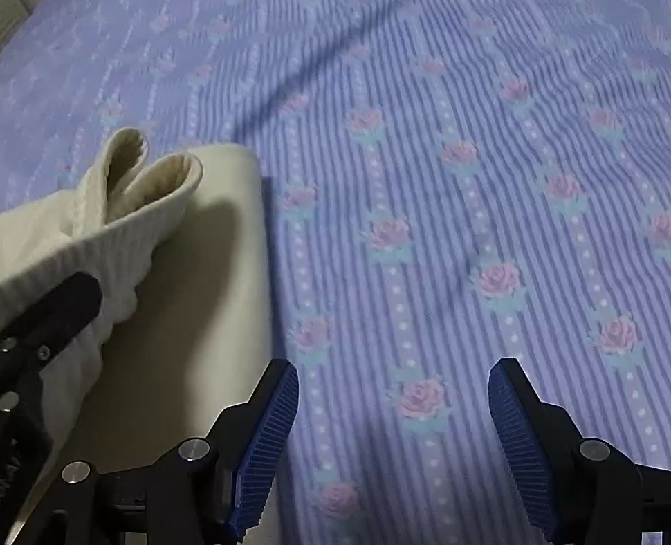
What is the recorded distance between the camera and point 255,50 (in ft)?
1.05

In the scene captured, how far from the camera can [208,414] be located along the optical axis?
0.600ft

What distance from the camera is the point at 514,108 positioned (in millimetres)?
227

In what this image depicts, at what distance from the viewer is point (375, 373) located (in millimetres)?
190

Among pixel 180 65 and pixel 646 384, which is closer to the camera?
pixel 646 384

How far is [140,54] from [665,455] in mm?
550

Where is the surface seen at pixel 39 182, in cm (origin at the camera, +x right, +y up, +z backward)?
(-30.2, 8.4, -34.6)

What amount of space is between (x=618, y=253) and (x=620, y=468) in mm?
149

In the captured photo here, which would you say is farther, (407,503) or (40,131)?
(40,131)

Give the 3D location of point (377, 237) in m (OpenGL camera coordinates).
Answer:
(0.021, 0.018, -0.216)

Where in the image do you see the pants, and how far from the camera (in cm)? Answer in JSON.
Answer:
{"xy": [219, 259], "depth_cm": 21.6}

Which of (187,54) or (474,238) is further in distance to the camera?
(187,54)

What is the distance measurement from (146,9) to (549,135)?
0.53 metres

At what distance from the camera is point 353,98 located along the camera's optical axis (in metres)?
0.26

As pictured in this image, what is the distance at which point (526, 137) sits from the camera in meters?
0.22

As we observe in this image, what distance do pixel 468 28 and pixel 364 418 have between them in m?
0.27

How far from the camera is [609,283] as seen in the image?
0.17 m

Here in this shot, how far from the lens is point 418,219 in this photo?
0.21 m
